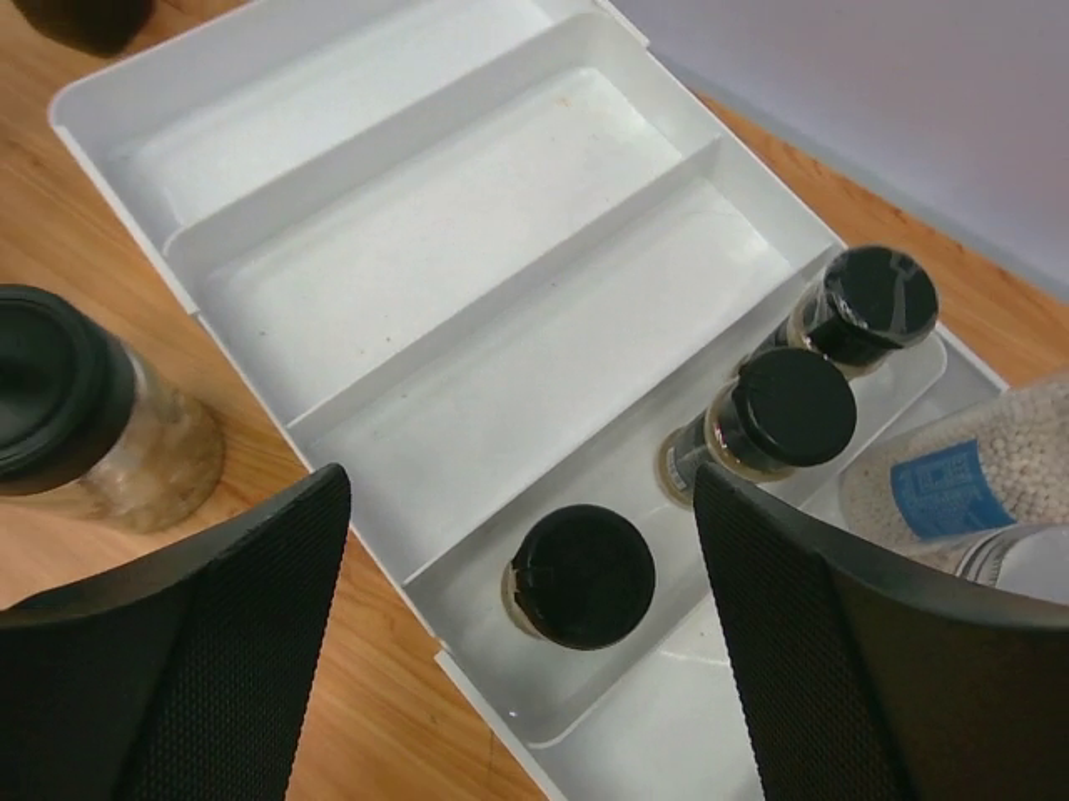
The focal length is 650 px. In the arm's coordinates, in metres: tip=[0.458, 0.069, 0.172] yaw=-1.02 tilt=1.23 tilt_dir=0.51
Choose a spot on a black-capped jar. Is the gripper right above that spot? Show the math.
Black-capped jar: at (871, 307)
Spot straight below the gripper: (485, 562)
Offset right in the picture ≈ 0.125 m
Offset up in the picture ≈ 0.074 m
Picture right, in the arm's axes = (cos(yaw), sin(yaw)) = (cos(-1.02), sin(-1.02)) = (0.523, -0.852)
Picture up, in the arm's axes = (-sin(yaw), cos(yaw)) = (0.852, 0.523)
Move = offset right × picture right + offset up × picture up = 0.125 × (0.523, -0.852) + 0.074 × (0.852, 0.523) = (0.128, -0.068) m
Target = tip + move = (0.458, 0.069) + (0.128, -0.068) = (0.586, 0.001) m
Length of the move = √(0.128² + (-0.068)²) = 0.145 m
Lined up (within 0.02 m)? 0.145 ≥ 0.02, so no
